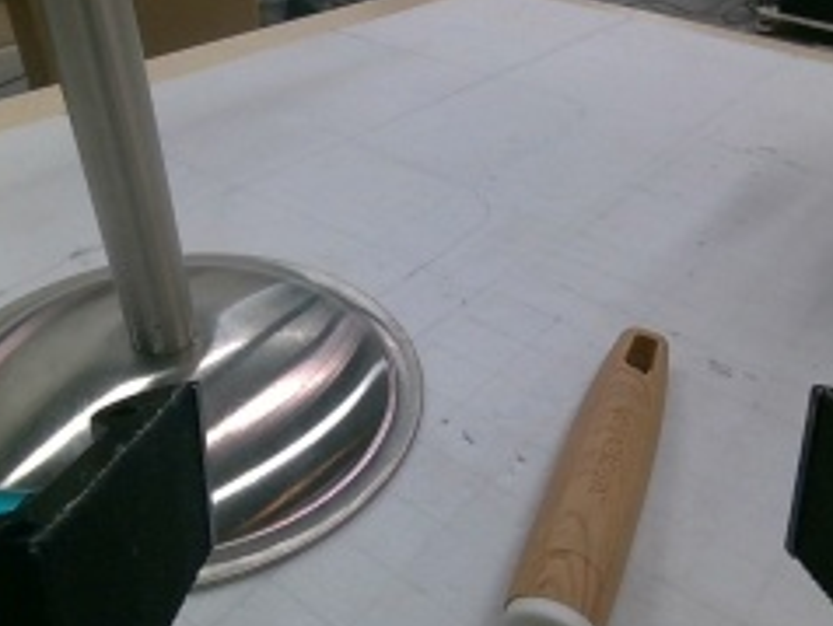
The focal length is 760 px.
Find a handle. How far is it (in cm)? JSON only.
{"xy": [568, 575], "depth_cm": 16.0}
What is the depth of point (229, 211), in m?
0.315
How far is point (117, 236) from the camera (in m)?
0.186
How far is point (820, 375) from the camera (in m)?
0.251
